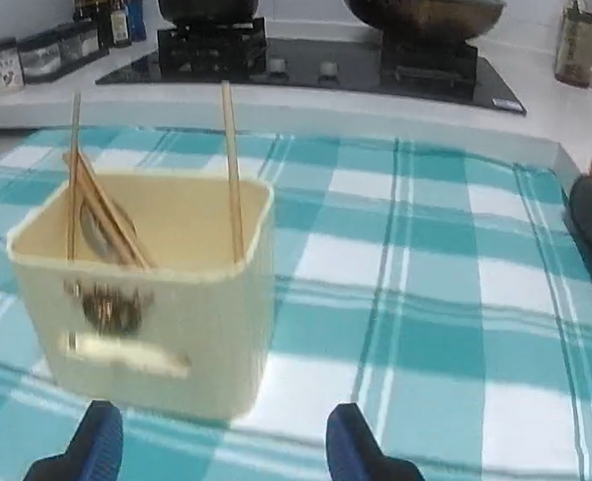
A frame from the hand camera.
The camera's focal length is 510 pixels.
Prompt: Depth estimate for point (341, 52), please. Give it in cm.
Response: about 103.5cm

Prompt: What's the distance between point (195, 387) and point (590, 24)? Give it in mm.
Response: about 1091mm

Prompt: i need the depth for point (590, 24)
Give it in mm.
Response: about 910mm

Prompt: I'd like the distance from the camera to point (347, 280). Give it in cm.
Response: about 47.0cm

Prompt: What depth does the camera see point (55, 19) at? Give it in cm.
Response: about 103.8cm

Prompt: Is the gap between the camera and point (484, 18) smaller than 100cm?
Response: yes

